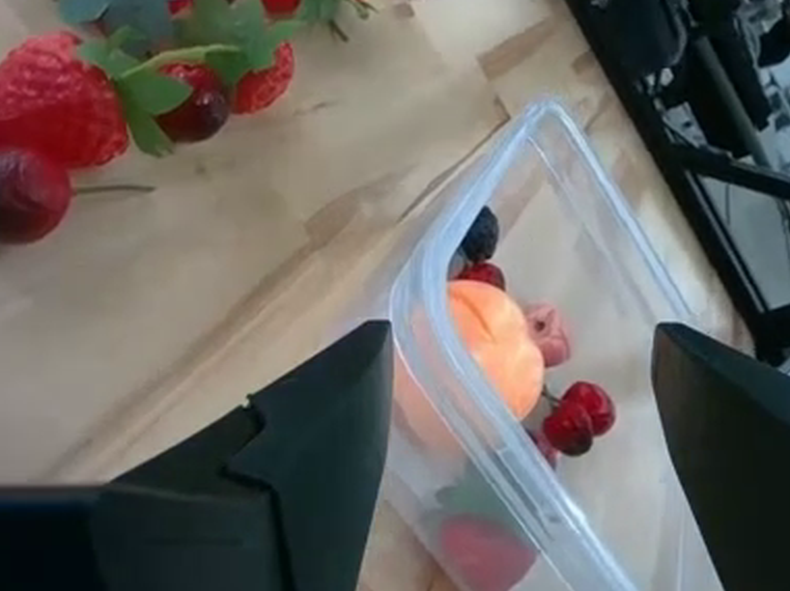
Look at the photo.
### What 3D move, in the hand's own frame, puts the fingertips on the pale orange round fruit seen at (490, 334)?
Left: 0.2 cm; down: 4.8 cm; forward: 9.5 cm

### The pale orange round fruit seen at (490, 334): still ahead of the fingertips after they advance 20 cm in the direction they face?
Nope

